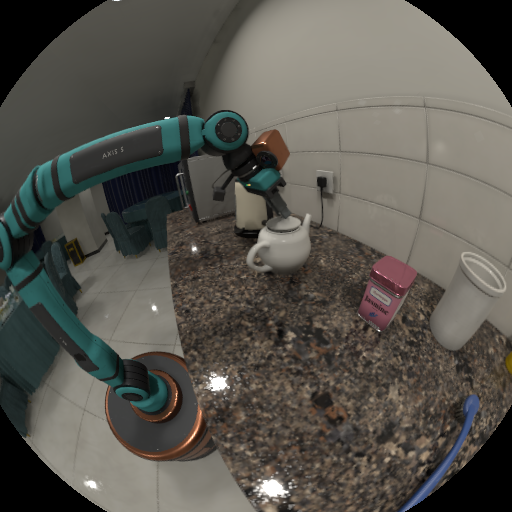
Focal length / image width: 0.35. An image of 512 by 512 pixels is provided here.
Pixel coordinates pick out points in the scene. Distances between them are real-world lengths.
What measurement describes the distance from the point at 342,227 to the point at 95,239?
5079 mm

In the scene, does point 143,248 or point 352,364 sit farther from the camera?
point 143,248

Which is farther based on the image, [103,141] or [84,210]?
[84,210]

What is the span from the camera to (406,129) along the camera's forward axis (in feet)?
0.844

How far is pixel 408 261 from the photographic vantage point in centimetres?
39.7

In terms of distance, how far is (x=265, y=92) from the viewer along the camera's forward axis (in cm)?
65.7

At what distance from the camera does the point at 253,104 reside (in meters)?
0.789

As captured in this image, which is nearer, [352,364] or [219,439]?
[219,439]

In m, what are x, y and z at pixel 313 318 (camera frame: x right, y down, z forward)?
(0.114, 0.124, 0.326)

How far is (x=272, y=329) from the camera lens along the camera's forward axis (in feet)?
1.040

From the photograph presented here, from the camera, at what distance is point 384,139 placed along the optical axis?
33.1cm

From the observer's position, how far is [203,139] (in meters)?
0.249

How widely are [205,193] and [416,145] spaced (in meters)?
0.867

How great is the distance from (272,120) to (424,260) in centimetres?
88.9

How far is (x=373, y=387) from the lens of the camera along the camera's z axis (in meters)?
0.179

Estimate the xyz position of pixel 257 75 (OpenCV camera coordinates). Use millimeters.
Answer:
(8, -1006, 629)

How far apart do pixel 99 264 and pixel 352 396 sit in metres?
4.232

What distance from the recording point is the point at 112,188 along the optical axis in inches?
159.85

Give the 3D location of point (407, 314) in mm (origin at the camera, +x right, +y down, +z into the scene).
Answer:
(330, 128, 275)

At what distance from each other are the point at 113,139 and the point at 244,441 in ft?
1.573

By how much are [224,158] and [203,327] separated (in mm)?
339

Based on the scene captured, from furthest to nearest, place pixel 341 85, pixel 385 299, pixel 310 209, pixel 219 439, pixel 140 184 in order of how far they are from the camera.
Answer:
pixel 140 184 → pixel 310 209 → pixel 341 85 → pixel 385 299 → pixel 219 439

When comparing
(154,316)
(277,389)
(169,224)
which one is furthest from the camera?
(154,316)
